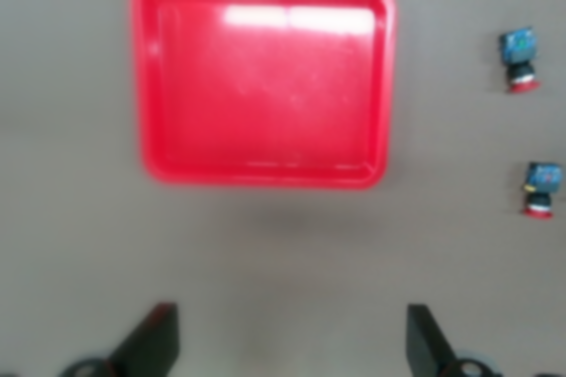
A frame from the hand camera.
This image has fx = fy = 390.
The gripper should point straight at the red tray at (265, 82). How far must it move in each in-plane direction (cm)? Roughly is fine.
left 6 cm / up 14 cm
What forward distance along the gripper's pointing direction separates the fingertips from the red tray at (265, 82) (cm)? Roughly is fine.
37 cm
